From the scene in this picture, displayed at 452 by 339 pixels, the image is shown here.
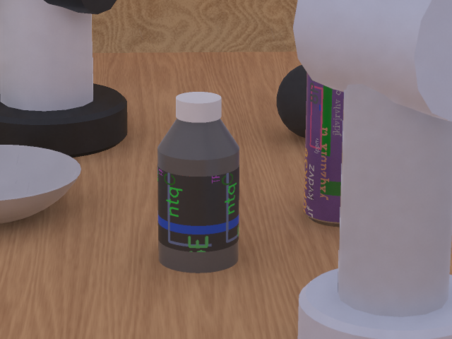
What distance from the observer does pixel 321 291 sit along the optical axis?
840 mm

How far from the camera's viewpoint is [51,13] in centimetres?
118.8

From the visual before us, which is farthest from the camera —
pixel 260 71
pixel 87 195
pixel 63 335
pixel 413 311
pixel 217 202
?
pixel 260 71

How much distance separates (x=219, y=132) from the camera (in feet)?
3.102

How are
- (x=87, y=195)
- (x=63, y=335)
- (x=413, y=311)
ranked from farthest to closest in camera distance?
(x=87, y=195), (x=63, y=335), (x=413, y=311)

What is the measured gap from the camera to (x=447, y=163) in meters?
0.790

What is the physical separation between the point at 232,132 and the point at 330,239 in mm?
278

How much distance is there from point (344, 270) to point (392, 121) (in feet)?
0.321

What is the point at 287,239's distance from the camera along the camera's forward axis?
3.354 ft

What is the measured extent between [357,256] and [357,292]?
2.1 cm

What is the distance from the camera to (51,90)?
120.7 centimetres

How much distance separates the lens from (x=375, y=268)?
0.799 m

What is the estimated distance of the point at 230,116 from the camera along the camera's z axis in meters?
1.328

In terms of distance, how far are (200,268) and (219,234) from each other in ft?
0.087

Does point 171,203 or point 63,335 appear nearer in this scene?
point 63,335

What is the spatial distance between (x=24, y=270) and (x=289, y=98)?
352 mm

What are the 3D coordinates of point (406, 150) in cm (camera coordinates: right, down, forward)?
(9.7, -1.0, 77.5)

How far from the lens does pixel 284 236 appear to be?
102.6 cm

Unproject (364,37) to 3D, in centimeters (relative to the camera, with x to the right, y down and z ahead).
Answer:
(7.3, -6.9, 75.4)

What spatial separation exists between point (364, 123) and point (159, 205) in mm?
223

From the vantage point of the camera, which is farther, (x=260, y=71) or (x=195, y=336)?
(x=260, y=71)

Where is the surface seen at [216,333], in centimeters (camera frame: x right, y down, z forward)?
(-0.6, 9.9, 86.6)

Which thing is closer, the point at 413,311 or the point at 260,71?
the point at 413,311
